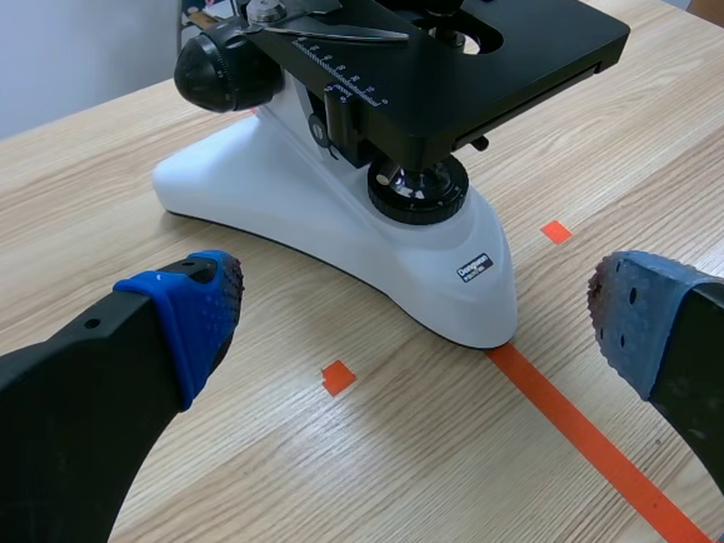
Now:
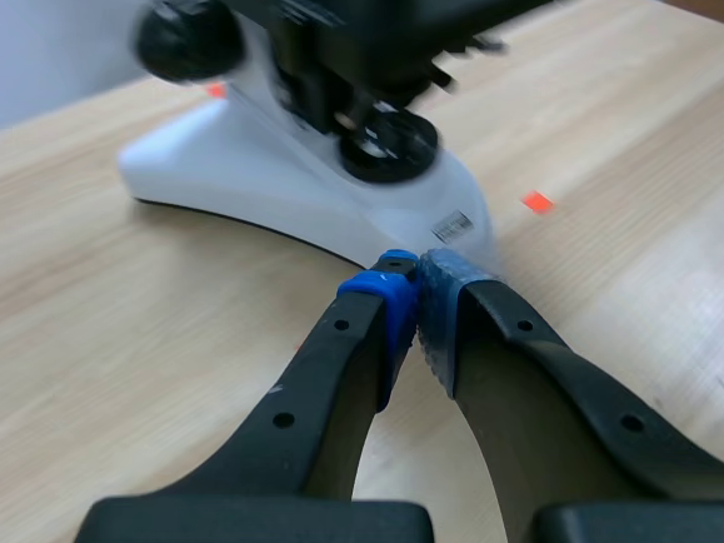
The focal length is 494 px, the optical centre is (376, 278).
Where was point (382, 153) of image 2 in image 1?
[412, 193]
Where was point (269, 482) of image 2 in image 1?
on the gripper
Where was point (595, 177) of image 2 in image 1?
[614, 207]
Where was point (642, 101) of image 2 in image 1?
[665, 127]
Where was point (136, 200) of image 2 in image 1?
[169, 213]
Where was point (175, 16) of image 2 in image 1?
[215, 49]
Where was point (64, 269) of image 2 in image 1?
[100, 279]
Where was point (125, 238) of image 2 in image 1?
[157, 249]
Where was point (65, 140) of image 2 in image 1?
[97, 142]
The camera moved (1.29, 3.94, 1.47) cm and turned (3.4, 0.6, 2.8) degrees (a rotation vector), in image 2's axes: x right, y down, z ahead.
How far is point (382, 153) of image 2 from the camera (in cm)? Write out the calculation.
Match in image 1: (412, 193)
Lens distortion: small
Without the rotation = (412, 193) rotated by (-3.4, -0.6, -2.8) degrees = (403, 221)
Shift in y = 221 − 153 = 68 px
Pixels from centre = 221 − 278 = -57 px
Depth = (focal length × move down − pixels from centre × move ahead) / shift = (494 × 3.94 − (-57) × 1.47) / 68 = (1946.36 − (-83.79)) / 68 = 2030.15 / 68 = 29.9 cm
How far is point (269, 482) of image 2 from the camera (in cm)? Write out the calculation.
Match in image 1: it moves with the camera, so can't triangulate
Depth ≈ 5.3 cm
